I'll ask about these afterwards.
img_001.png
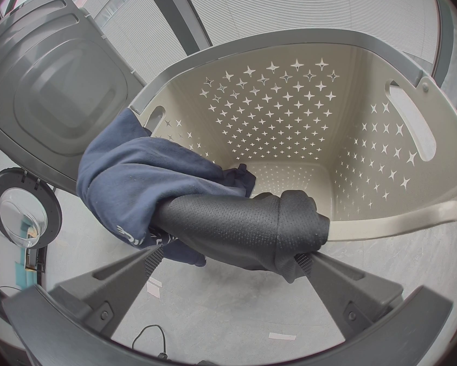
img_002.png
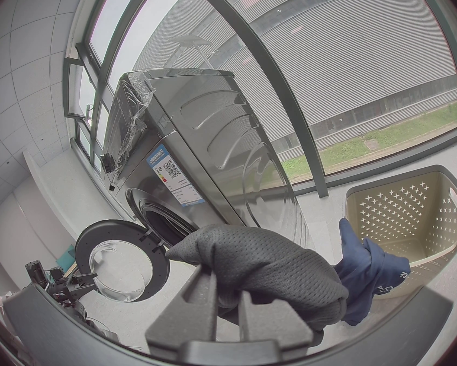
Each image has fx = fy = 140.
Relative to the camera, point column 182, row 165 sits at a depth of 19 cm.
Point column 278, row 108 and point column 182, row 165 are 73 cm apart.
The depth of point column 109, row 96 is 112 cm.
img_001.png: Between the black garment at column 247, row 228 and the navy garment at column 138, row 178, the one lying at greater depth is the navy garment.
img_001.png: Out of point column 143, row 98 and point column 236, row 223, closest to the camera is point column 236, row 223.
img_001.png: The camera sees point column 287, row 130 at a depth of 30 cm.
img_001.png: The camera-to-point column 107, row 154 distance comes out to 11 cm.
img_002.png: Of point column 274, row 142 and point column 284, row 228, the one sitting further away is point column 274, row 142.
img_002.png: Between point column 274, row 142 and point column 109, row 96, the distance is 183 cm.
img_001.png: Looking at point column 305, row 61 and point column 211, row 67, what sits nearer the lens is point column 305, row 61.
